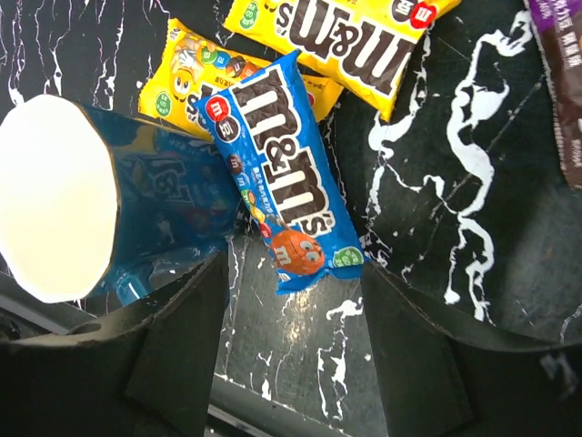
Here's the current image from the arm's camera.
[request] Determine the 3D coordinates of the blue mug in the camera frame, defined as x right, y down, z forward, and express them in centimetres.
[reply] (-6.4, -0.9, 12.5)
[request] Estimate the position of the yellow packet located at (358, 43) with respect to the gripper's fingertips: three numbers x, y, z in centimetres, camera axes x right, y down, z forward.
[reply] (3.3, -10.8, 2.6)
